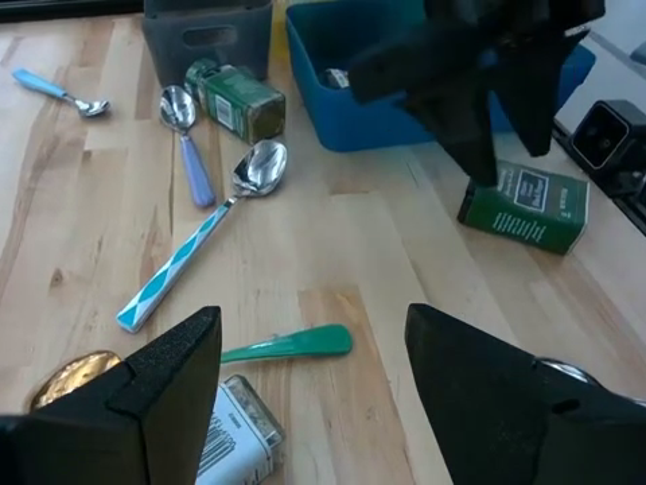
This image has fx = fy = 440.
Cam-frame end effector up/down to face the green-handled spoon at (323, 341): Down
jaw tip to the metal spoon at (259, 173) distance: 27.0 cm
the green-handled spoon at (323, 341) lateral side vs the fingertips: Right
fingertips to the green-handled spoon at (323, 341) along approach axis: 14.0 cm
